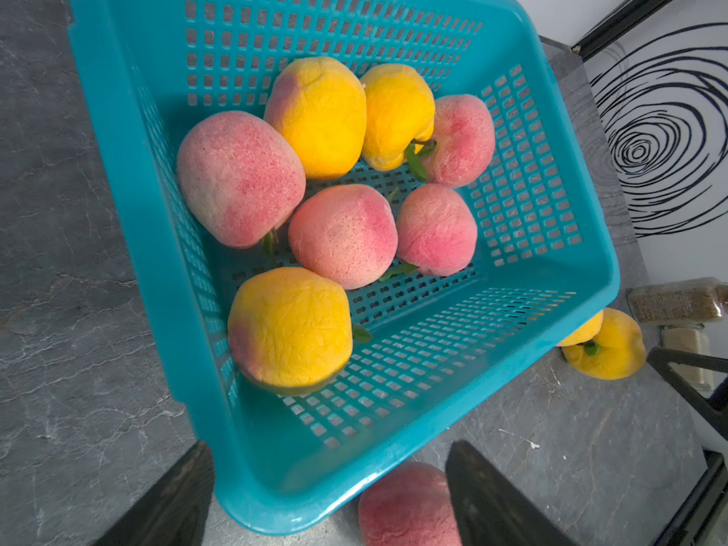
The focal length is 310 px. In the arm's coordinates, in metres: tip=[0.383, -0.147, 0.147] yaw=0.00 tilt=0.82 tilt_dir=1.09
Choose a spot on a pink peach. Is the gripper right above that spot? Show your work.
Pink peach: pixel (241, 173)
Where the gripper would land: (240, 401)
Offset right in the image: about -0.023 m
Offset up in the image: about 0.115 m
Image right, in the arm's axes = (cos(yaw), sin(yaw)) = (cos(0.00), sin(0.00)) = (1.000, 0.000)
Image up, in the arm's axes = (-sin(yaw), cos(yaw)) = (0.000, 1.000)
Move = offset right * image right + offset up * image up = -0.023 * (1.000, 0.000) + 0.115 * (0.000, 1.000) = (-0.023, 0.115) m
Goal = tip + move = (0.383, -0.147) + (-0.023, 0.115) = (0.360, -0.032) m
Length of the move = sqrt((-0.023)^2 + 0.115^2) = 0.117 m
Lined up (within 0.02 m)? 0.117 >= 0.02, so no
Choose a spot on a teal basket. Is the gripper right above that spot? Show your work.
Teal basket: pixel (173, 60)
Where the gripper would land: (240, 401)
Offset right in the image: about -0.062 m
Offset up in the image: about 0.190 m
Image right, in the arm's axes = (cos(yaw), sin(yaw)) = (cos(0.00), sin(0.00)) = (1.000, 0.000)
Image up, in the arm's axes = (-sin(yaw), cos(yaw)) = (0.000, 1.000)
Move = offset right * image right + offset up * image up = -0.062 * (1.000, 0.000) + 0.190 * (0.000, 1.000) = (-0.062, 0.190) m
Goal = tip + move = (0.383, -0.147) + (-0.062, 0.190) = (0.321, 0.043) m
Length of the move = sqrt((-0.062)^2 + 0.190^2) = 0.200 m
Lined up (within 0.02 m)? 0.200 >= 0.02, so no
